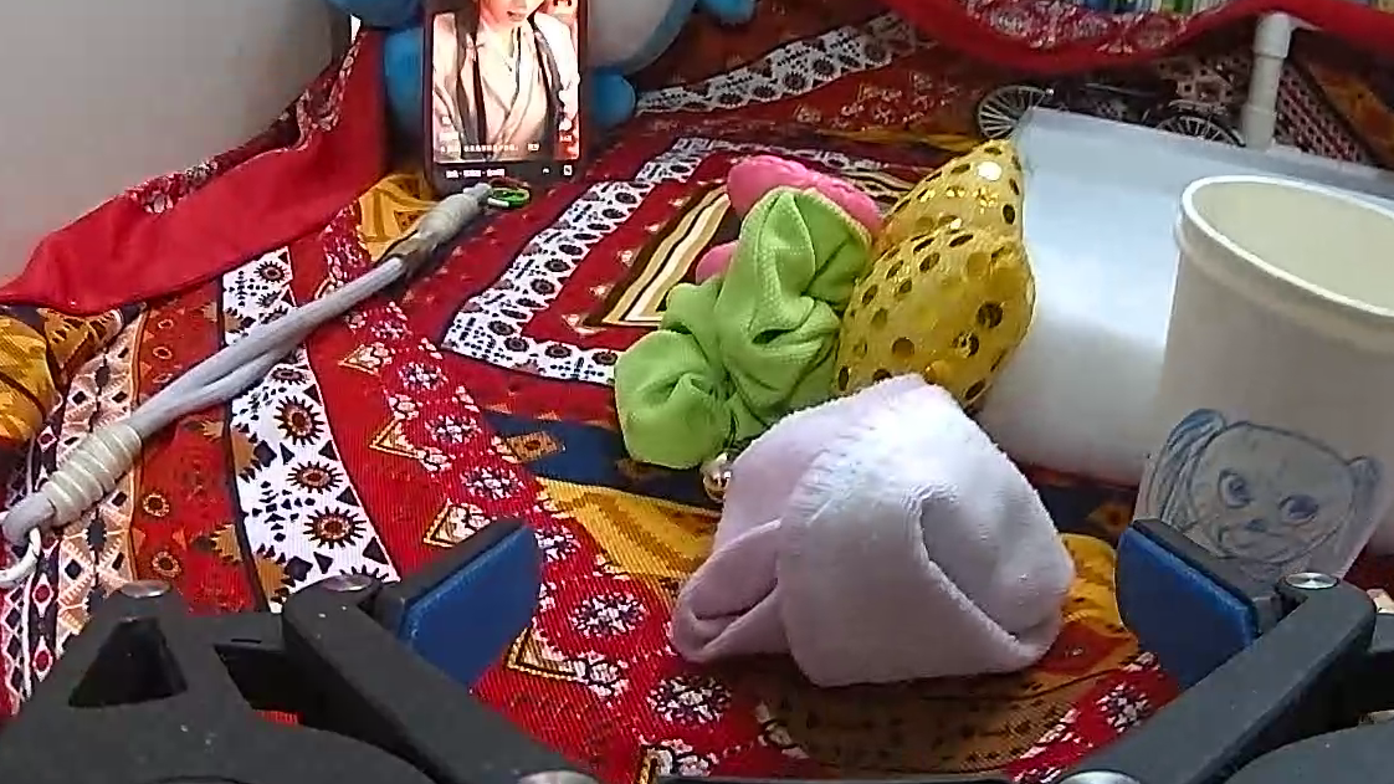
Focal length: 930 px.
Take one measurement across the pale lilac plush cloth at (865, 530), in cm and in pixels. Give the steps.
True span ≈ 5.8 cm
Edges: (853, 394), (879, 681)
Apparent span = sqrt((879 - 853)^2 + (681 - 394)^2) = 288 px
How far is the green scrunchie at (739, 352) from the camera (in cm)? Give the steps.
True span ≈ 8.4 cm
Edges: (638, 458), (863, 228)
Apparent span = sqrt((863 - 638)^2 + (458 - 228)^2) = 322 px
Depth = focal length * true span / apparent span = 930 * 8.4 / 322 = 24.3 cm
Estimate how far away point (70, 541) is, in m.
0.176
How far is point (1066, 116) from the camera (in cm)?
50.2
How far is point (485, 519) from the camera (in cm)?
21.4
